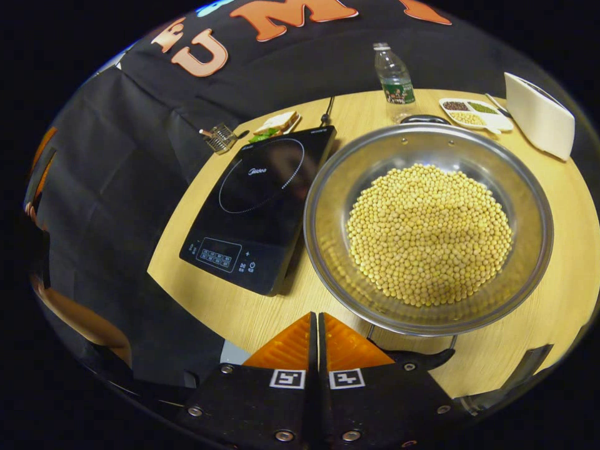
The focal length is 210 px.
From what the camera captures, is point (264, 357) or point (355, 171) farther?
point (355, 171)

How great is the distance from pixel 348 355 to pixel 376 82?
784mm

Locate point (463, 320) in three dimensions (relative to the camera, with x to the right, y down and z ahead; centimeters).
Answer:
(12.3, 8.3, 9.7)

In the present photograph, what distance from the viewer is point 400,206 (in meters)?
0.210

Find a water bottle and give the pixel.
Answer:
(394,81)

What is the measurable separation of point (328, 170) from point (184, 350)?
1160 millimetres

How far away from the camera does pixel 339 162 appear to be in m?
0.225

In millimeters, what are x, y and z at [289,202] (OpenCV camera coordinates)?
(-14, -33, 261)

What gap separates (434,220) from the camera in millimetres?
182

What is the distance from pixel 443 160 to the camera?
0.186 metres

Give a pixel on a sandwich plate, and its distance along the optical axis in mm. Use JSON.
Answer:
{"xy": [276, 123], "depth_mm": 448}

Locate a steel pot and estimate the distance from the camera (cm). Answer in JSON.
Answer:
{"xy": [317, 212], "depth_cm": 21.6}

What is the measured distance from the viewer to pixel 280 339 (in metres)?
0.091

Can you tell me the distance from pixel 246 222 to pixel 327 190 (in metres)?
0.126

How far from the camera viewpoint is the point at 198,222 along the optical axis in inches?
13.60

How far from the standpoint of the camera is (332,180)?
8.98 inches

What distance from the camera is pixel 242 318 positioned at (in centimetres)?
25.9

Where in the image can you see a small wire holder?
(220, 137)

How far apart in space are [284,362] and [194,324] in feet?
3.458

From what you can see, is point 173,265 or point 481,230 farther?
point 173,265

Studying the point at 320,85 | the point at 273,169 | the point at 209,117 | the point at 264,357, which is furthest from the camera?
the point at 209,117

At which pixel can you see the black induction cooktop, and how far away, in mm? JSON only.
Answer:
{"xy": [264, 206], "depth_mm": 279}

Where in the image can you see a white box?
(539, 115)
